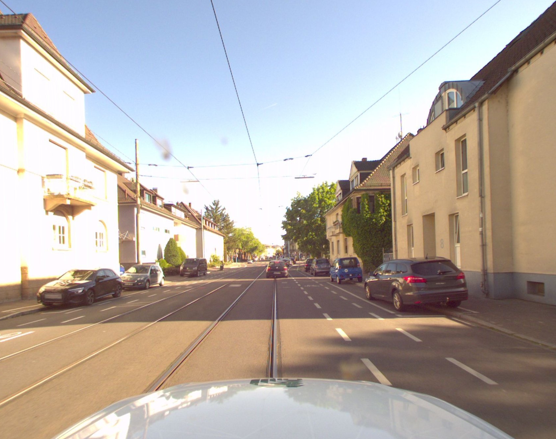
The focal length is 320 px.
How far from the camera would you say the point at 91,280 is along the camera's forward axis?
12.8 metres

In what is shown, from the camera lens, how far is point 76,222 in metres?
17.7

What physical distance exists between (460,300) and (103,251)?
20.3 meters

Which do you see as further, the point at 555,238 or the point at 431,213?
the point at 431,213

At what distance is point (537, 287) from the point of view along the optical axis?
9.63m

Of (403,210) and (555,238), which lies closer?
(555,238)

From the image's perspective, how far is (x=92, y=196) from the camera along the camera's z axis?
19998 millimetres

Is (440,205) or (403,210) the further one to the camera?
(403,210)

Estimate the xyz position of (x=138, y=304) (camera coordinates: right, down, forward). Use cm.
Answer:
(-514, 311, 1140)

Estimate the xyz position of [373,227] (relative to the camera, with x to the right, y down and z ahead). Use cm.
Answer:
(765, 70, 2607)

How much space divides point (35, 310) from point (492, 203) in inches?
639

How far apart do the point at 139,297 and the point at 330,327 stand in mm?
10585

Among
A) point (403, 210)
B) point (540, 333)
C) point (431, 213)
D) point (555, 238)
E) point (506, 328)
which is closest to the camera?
point (540, 333)

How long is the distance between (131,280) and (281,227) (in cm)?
3232

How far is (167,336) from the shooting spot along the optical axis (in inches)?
246

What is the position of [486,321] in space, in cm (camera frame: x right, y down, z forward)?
(474, 231, 716)

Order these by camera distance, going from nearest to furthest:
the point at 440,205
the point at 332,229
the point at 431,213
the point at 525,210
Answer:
the point at 525,210
the point at 440,205
the point at 431,213
the point at 332,229

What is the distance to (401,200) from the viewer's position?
17678mm

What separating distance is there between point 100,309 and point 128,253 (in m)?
20.6

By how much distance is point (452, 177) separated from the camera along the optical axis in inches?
503

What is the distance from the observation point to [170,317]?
8.32m

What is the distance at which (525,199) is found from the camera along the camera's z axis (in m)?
9.93

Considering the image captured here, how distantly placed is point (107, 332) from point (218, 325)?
242 centimetres
